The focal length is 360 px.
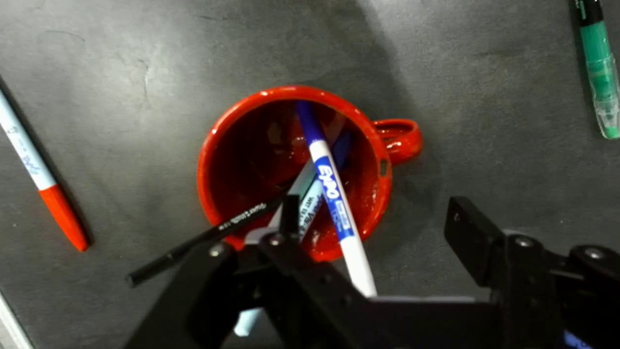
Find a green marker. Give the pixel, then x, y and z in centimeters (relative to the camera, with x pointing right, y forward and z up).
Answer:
(603,82), at (18.1, 22.1, 5.7)

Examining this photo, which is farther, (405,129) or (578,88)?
(578,88)

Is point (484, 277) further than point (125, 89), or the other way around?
point (125, 89)

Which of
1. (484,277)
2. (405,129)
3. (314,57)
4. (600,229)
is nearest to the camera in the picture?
(484,277)

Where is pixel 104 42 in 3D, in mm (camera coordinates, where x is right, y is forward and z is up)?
(-130, 228, 83)

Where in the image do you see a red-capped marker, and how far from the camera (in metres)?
(34, 164), 0.244 metres

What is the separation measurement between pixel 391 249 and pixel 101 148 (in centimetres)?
22.1

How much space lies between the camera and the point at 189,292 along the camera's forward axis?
9.3cm

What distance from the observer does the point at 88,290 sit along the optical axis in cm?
28.7

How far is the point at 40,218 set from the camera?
267 millimetres

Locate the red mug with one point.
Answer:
[247,160]

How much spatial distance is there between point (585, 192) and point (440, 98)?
12.8 centimetres

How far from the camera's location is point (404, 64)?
0.750 feet

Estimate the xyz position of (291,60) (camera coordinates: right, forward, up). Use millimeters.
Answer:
(-11, 229, 73)

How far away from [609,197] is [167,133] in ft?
1.030

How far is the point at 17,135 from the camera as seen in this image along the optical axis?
0.238 meters

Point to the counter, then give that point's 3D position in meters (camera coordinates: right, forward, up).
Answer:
[462,97], at (0.100, 0.235, 0.051)

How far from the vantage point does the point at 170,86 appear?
0.236 meters

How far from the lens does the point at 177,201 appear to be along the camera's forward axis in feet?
0.860

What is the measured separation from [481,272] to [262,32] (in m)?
0.181

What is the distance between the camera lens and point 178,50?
229 millimetres
